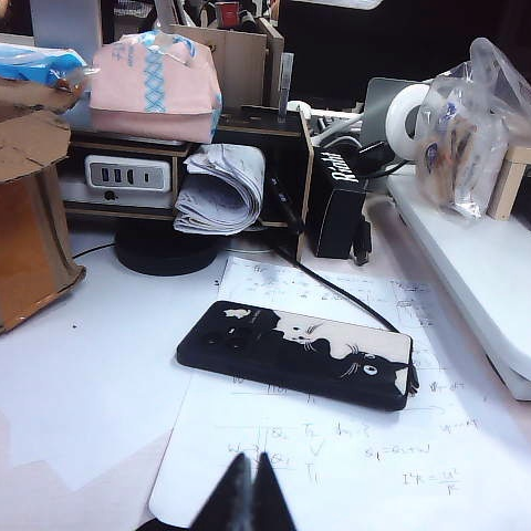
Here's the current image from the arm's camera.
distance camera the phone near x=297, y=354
36.6 centimeters
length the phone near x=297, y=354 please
17.0 centimeters
